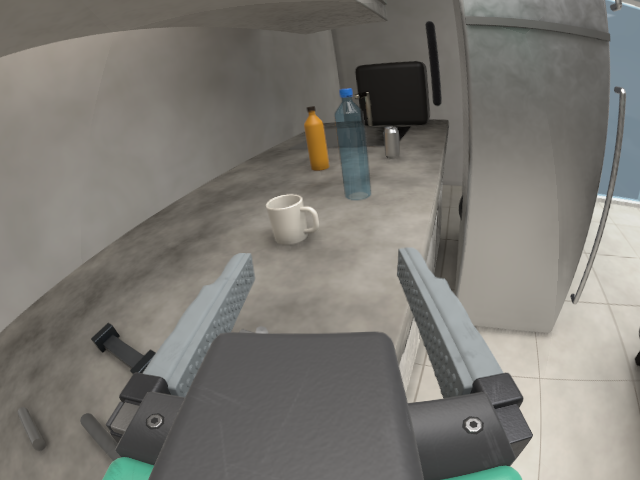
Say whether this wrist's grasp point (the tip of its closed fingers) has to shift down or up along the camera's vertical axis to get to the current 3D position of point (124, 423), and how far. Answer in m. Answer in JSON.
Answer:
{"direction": "down", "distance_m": 0.034}

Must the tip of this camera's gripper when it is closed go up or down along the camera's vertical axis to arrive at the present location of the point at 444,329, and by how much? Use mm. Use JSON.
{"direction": "down", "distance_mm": 17}

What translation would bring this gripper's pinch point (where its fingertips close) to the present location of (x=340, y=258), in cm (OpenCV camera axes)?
(3.7, 2.3, 42.4)

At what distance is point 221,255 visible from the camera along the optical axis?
2.207ft

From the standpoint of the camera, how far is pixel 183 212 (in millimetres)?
970

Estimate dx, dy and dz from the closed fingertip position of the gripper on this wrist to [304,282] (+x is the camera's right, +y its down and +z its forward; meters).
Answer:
(-0.031, 0.063, 0.375)

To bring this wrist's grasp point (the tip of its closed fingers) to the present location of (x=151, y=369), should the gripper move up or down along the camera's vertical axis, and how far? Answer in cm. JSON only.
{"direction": "down", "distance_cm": 2.7}

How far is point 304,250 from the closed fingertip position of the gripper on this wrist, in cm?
47.2

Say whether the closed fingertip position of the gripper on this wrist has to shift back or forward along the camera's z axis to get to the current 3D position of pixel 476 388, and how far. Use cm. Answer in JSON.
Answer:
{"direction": "back", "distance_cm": 10.1}

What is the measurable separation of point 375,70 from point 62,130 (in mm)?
1633

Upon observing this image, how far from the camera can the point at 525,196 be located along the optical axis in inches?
40.42

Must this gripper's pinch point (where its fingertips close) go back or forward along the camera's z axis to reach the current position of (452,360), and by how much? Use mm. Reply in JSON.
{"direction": "back", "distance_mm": 88}

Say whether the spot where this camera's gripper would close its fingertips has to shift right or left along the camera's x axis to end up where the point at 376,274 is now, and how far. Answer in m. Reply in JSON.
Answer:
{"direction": "right", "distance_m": 0.098}

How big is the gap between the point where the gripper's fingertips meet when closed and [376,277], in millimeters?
372

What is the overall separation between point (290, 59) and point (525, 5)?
1.889 meters

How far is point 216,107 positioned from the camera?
61.09 inches

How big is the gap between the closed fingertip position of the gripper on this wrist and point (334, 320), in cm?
30.2

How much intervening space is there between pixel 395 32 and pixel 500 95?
228.6cm

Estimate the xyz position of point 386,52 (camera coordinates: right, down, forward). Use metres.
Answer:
(0.688, -1.941, 2.684)

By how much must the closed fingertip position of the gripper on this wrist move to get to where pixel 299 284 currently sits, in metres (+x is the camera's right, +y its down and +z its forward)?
(-0.039, 0.066, 0.372)
